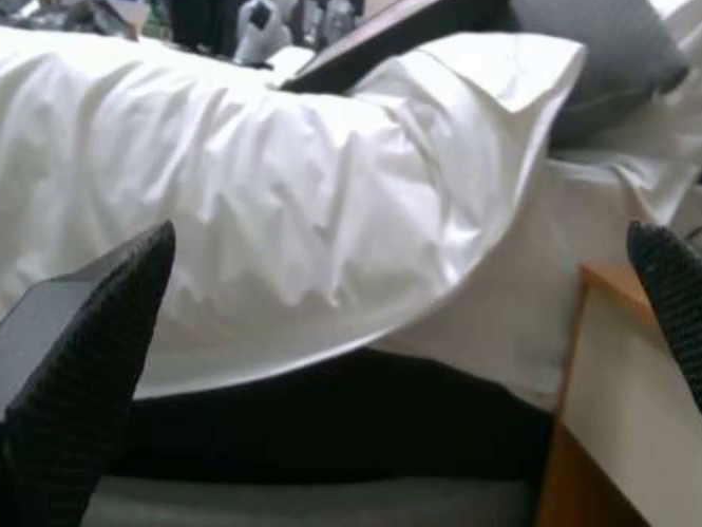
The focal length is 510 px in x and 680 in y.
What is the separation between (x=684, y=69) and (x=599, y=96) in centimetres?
9.1

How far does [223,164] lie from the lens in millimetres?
512

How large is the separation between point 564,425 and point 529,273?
153 millimetres

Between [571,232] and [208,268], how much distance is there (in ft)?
1.306

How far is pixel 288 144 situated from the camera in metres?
0.530

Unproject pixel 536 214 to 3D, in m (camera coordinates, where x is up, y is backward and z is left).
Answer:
(0.041, -0.565, -0.205)

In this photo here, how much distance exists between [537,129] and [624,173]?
0.152 meters

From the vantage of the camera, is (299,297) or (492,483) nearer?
(299,297)

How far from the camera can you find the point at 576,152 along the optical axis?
0.611 m

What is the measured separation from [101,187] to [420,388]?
370 millimetres

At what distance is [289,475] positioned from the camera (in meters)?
0.605

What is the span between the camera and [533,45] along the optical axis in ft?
1.753

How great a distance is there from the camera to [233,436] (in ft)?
1.889

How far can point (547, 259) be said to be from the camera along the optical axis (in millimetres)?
581

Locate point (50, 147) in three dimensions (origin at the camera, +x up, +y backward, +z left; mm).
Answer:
(83, -487, 285)

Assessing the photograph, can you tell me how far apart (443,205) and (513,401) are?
0.219 m

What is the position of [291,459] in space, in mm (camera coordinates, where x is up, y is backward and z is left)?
(-167, -597, 67)

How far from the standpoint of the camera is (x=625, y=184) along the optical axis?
584 mm

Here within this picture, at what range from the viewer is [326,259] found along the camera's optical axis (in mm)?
507
